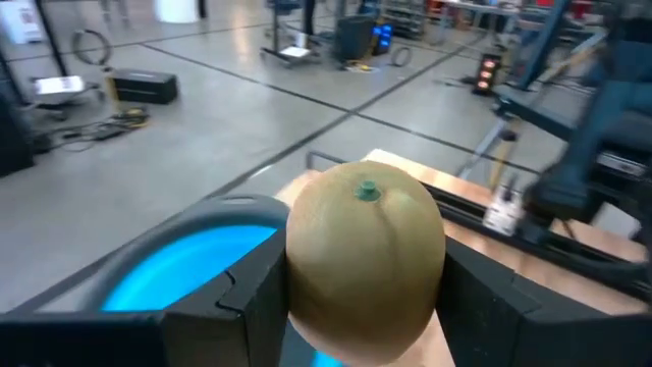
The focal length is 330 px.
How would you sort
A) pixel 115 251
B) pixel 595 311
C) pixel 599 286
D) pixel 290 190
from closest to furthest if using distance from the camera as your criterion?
pixel 595 311 < pixel 290 190 < pixel 599 286 < pixel 115 251

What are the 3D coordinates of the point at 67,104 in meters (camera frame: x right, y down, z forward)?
(-2.199, -0.693, 2.744)

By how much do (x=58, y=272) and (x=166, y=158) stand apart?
991 mm

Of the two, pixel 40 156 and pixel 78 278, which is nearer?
pixel 78 278

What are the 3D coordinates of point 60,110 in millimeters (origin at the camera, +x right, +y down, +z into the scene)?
(-2166, -615, 2632)

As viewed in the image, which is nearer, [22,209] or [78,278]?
[78,278]

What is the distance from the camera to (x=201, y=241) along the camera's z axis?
0.30 meters

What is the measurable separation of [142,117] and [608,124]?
2.95m

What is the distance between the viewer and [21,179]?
1.95 metres

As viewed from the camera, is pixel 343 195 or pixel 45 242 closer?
pixel 343 195

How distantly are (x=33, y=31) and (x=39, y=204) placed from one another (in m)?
2.80

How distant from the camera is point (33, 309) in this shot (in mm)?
1318

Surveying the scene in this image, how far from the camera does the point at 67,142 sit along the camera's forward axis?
7.682 ft

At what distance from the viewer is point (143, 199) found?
1.91 m

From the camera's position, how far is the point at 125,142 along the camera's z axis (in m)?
2.38

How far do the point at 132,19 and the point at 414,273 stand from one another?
6.11 meters

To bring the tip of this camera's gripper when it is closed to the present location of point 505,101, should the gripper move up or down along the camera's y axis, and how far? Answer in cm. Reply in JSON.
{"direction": "up", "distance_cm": 27.3}

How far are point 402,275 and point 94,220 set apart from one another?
2094 mm

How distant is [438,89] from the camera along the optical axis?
12.502ft

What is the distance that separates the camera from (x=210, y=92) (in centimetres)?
326.8

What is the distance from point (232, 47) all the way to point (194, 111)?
6.802 ft

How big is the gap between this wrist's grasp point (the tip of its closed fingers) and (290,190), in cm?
39.0

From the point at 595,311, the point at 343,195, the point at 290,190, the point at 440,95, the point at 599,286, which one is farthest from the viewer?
the point at 440,95

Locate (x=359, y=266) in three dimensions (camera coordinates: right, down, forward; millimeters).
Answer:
(7, 19, 79)

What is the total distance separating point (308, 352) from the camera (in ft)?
0.93

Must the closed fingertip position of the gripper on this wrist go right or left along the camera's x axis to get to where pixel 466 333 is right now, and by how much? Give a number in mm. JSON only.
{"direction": "right", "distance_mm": 23}

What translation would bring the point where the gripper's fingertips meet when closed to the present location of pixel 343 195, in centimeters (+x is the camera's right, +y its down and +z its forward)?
(-0.6, -1.7, -2.4)
